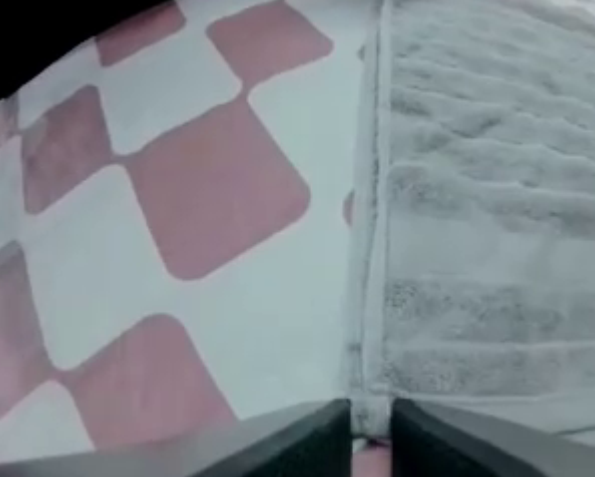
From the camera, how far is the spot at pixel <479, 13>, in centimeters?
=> 18.3 cm
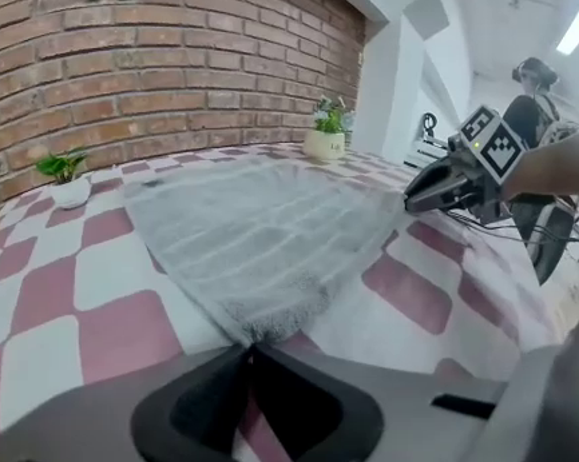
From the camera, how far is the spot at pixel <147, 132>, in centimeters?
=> 42.6 cm
